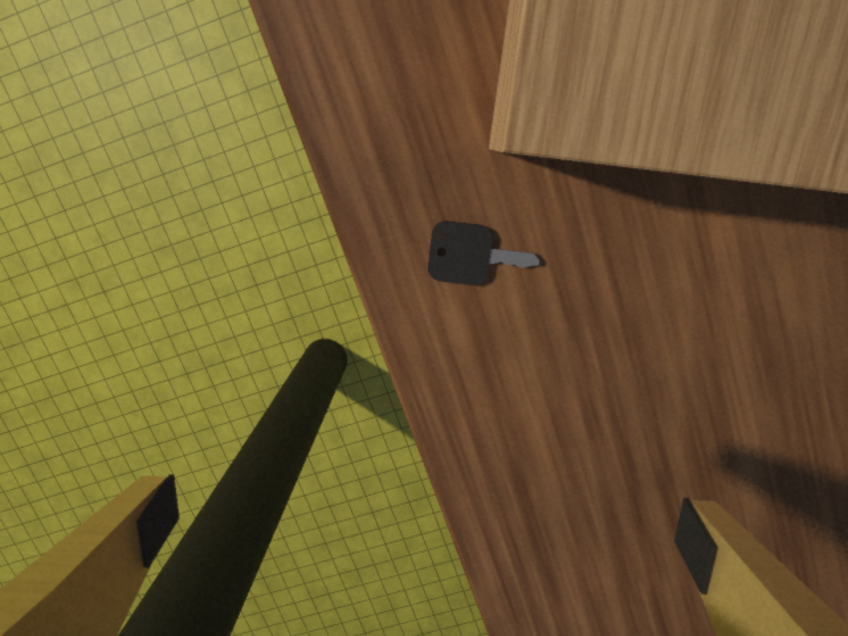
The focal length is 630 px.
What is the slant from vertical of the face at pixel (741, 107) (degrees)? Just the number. 90
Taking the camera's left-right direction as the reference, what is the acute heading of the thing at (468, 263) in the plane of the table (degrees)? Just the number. 6
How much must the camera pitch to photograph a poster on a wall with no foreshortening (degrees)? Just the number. 74
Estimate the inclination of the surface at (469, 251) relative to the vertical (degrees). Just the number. 90
